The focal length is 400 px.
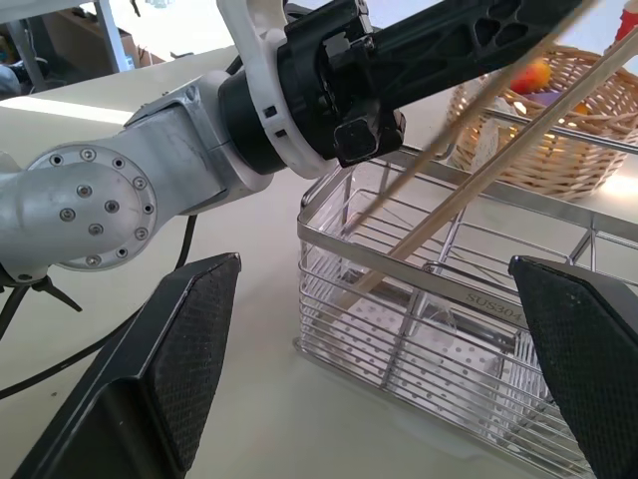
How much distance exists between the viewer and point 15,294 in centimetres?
20.9

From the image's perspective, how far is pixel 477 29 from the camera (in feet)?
0.382

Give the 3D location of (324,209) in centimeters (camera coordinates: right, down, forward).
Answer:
(0.5, -1.6, 20.3)

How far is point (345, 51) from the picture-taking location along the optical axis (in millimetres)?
132

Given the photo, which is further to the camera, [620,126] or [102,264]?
[620,126]

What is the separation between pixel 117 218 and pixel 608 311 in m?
0.169

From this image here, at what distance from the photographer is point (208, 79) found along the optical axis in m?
0.165

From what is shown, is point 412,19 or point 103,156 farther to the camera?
point 103,156

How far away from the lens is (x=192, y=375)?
2.80 inches

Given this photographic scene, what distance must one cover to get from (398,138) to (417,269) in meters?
0.054

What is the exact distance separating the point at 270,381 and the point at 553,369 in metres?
0.225

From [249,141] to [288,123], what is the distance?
2.5 centimetres

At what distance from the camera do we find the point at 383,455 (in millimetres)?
247

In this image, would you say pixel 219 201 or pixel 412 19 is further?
pixel 219 201

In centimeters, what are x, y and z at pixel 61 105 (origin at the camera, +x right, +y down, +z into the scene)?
(-36.8, -19.5, 56.6)

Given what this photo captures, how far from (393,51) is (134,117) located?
0.117m

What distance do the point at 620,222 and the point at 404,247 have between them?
0.107 meters

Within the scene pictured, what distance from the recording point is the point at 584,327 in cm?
7.2

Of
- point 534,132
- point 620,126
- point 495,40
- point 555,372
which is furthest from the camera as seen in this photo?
point 620,126

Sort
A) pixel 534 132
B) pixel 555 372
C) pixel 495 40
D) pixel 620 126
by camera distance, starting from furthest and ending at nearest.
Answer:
pixel 620 126, pixel 534 132, pixel 495 40, pixel 555 372

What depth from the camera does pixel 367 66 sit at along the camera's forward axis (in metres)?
0.132

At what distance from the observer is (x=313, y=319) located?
25.8 cm

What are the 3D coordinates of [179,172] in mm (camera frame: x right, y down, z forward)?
(-59, -30, 173)
